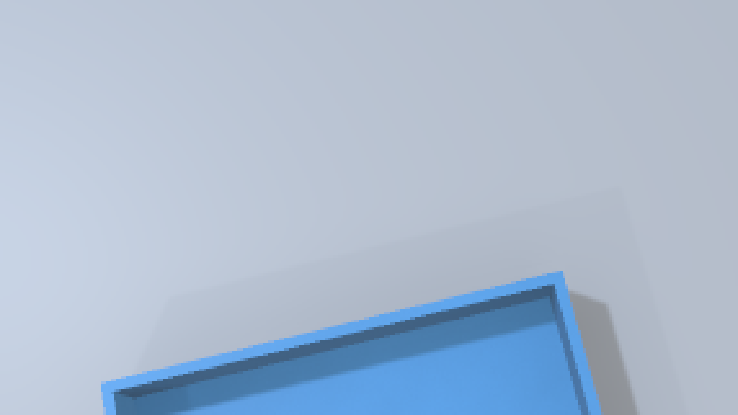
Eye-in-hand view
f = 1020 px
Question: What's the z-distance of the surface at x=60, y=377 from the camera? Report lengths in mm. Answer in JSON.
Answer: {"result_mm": 336}

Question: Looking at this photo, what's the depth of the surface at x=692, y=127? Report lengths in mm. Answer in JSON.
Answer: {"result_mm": 339}

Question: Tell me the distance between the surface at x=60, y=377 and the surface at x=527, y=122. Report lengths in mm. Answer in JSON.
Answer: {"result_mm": 177}

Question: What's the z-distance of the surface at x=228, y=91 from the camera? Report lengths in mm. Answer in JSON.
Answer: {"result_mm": 359}

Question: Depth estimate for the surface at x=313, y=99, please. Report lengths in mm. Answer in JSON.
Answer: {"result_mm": 355}

